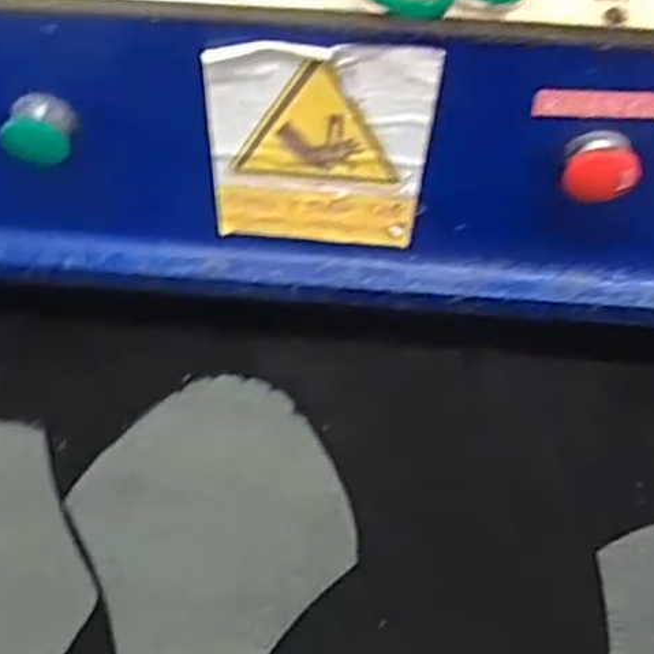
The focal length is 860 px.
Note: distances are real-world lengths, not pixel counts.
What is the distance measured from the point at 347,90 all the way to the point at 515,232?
163mm

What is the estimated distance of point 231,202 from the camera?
1.829ft

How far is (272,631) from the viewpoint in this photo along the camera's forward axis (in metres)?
0.575

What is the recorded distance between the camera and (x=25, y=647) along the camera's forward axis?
577 millimetres

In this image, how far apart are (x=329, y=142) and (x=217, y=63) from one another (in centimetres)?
8.3

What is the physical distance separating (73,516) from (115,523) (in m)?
0.032

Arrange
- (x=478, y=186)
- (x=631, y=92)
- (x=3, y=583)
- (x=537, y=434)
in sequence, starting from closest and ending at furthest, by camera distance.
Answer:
1. (x=631, y=92)
2. (x=478, y=186)
3. (x=3, y=583)
4. (x=537, y=434)

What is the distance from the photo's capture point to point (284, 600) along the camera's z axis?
585 millimetres

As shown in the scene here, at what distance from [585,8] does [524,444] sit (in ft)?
1.079

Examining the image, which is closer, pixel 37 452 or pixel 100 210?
pixel 100 210

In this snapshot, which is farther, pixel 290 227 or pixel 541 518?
pixel 541 518

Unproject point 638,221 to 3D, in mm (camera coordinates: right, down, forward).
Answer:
(200, -68, 553)

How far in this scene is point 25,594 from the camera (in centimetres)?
59.3

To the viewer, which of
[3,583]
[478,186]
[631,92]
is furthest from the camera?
[3,583]

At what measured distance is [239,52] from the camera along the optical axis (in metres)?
0.448

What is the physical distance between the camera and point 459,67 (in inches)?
17.72

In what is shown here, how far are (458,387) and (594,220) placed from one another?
18.3cm

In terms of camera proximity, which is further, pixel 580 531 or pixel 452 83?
pixel 580 531

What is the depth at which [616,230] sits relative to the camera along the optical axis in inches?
21.99

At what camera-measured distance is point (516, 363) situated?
26.31 inches

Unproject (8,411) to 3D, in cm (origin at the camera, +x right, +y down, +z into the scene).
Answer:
(-24.1, 6.4, 65.0)

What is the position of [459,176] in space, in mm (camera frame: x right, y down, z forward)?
(81, -92, 523)

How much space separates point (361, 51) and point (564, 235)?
0.662 ft
